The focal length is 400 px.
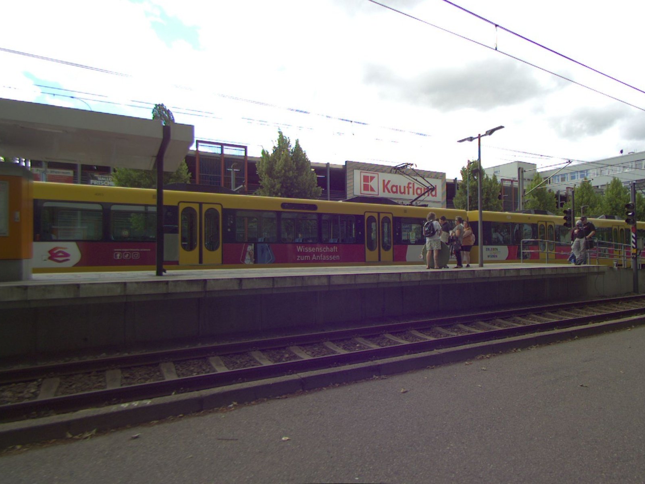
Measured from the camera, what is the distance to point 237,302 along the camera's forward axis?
7.76 metres

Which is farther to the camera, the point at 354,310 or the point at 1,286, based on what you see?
the point at 354,310

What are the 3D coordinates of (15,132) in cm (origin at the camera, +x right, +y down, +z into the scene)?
(-512, -176, 700)

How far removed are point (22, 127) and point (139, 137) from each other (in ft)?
5.55

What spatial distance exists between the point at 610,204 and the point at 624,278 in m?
52.4

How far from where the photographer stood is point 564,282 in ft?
42.7

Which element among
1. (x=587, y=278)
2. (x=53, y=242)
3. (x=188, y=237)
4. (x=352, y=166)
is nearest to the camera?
(x=53, y=242)

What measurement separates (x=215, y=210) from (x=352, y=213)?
215 inches

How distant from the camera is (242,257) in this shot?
1442 cm

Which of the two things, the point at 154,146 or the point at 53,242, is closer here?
the point at 154,146

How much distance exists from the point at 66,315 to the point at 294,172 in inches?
1072

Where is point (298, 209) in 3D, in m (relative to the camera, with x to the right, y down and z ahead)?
(-0.88, -1.19, 15.29)

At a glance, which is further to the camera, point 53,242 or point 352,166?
point 352,166

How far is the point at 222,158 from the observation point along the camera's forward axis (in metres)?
41.9

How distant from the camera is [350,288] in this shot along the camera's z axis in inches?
353

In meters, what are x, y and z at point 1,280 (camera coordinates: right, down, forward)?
(-4.70, 0.55, 6.16)

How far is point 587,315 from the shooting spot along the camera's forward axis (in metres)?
8.53

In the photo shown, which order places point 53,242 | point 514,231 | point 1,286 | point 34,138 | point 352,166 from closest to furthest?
point 1,286 < point 34,138 < point 53,242 < point 514,231 < point 352,166

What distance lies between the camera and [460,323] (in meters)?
8.33

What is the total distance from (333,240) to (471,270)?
7023mm

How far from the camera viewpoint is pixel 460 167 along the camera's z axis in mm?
44736

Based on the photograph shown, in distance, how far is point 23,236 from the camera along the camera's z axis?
7.52 m

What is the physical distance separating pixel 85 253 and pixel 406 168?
42896 mm
